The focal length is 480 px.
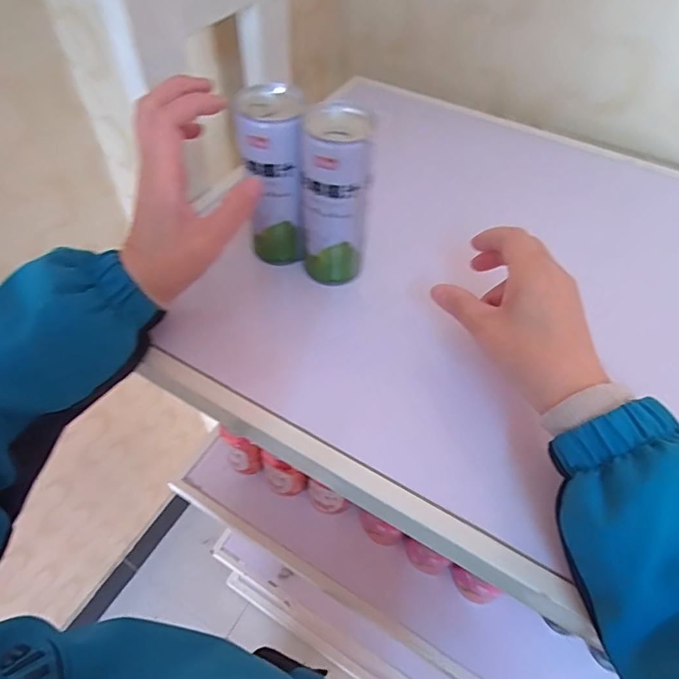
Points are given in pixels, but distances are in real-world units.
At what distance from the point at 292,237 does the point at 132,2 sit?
19.3 cm

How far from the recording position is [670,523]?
8.70 inches

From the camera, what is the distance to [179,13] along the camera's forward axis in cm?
37.1

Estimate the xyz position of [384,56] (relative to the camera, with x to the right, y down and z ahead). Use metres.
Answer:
(0.060, -0.377, 0.657)

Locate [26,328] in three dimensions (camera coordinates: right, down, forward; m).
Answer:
(-0.198, -0.007, 0.299)

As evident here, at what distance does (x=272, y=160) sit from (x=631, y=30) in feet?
1.440

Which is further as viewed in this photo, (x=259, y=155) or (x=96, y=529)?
(x=96, y=529)

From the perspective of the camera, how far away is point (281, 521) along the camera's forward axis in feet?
2.137

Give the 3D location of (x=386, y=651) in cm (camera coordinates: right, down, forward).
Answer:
(8.9, 59.6, 91.2)

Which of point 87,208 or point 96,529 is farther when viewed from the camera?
point 96,529

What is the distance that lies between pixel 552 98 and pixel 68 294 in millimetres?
585

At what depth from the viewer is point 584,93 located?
582mm

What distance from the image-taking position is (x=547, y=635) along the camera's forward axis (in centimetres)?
58.0

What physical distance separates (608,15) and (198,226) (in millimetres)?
500

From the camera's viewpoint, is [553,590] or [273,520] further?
[273,520]

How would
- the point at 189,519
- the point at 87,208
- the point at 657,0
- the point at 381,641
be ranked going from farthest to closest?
the point at 189,519
the point at 381,641
the point at 87,208
the point at 657,0

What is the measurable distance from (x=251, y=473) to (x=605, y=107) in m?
0.639

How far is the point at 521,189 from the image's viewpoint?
26.10 inches

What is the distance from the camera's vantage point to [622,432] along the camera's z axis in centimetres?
24.7

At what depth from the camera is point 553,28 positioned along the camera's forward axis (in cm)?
54.3

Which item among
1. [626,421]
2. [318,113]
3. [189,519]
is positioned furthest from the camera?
[189,519]

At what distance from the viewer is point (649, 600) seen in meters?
0.222

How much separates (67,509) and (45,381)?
79.3 centimetres
